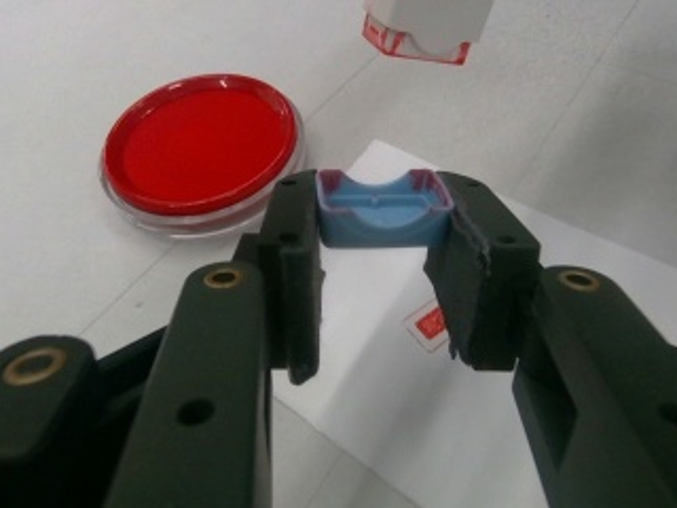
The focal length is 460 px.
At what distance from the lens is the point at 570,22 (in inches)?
9.06

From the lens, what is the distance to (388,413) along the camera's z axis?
5.07 inches

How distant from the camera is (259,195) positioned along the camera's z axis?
6.43 inches

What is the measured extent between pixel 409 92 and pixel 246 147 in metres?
0.081

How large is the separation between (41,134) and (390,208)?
0.196m

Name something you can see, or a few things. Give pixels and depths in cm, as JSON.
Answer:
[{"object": "red dish", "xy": [202, 149], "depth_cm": 17.6}, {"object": "small blue cap", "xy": [383, 210], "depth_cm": 8.1}]

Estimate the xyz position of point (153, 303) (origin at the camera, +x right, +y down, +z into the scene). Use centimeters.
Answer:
(-6.2, 1.7, 15.4)

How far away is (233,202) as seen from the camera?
16.0 cm

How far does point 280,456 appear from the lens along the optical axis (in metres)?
0.124

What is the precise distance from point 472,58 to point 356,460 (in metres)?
0.187

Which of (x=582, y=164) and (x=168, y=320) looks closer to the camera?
(x=168, y=320)

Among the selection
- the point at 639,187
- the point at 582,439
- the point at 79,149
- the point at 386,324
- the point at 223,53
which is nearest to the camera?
the point at 582,439

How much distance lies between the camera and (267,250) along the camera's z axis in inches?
3.10

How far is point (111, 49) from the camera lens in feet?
0.791

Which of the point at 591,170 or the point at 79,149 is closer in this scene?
the point at 591,170

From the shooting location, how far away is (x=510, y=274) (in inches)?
3.02

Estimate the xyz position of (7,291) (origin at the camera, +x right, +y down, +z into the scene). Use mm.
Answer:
(-116, 13, 160)
